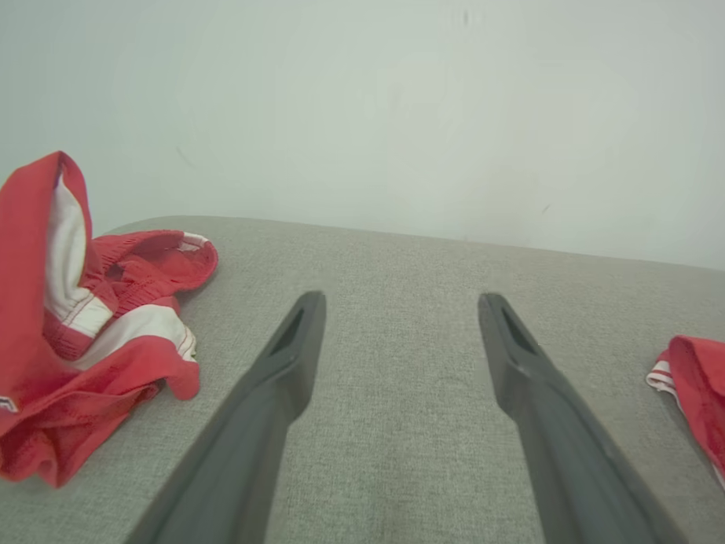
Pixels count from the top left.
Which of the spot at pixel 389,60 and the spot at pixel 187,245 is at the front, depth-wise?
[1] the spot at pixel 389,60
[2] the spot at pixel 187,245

[2]

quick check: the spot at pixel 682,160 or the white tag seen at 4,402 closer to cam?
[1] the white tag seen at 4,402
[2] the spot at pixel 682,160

[1]

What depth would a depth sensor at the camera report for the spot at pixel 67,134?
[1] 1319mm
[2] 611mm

[2]

